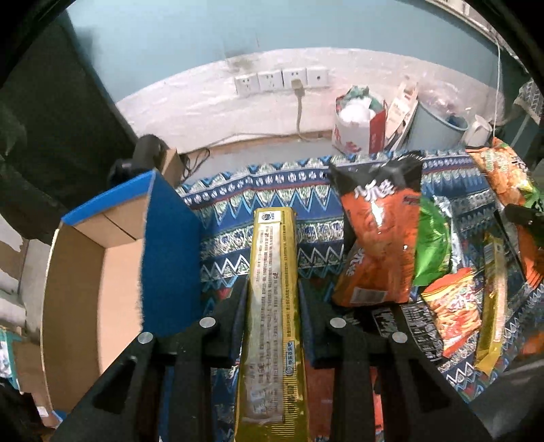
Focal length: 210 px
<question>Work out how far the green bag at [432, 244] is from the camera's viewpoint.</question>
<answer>About 17.9 cm.</answer>
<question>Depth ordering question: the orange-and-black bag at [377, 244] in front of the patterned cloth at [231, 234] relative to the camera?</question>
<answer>Yes.</answer>
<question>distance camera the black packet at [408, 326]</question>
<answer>About 15.2 cm.</answer>
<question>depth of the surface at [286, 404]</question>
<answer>About 6.4 cm.</answer>
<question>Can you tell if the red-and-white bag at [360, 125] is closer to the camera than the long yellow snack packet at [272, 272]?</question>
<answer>No.</answer>
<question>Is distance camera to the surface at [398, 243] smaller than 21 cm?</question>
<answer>Yes.</answer>
